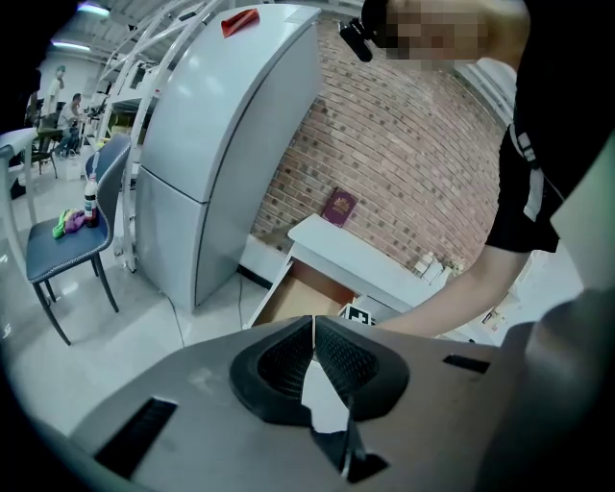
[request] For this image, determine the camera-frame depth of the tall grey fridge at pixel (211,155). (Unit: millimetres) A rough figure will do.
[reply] 350mm
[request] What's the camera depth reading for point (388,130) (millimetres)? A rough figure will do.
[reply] 730mm
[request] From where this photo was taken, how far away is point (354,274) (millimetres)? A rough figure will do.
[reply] 432mm
